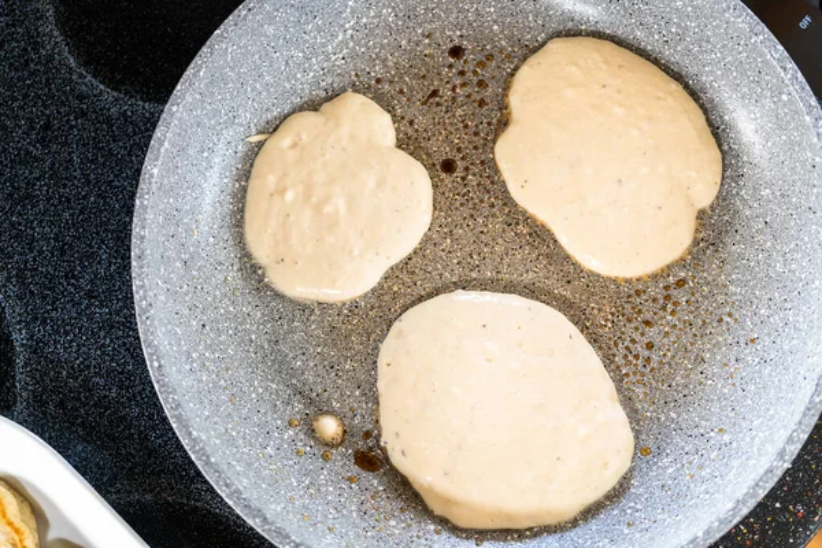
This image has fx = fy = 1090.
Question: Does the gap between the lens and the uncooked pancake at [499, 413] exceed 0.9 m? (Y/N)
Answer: N

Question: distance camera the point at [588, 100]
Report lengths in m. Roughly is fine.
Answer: 0.43 m

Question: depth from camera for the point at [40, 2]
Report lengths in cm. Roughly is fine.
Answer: 43 cm

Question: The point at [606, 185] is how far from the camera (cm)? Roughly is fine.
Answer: 43 cm

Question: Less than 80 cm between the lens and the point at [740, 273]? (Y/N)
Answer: Y

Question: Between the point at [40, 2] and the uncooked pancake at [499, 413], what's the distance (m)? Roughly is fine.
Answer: 0.24 m

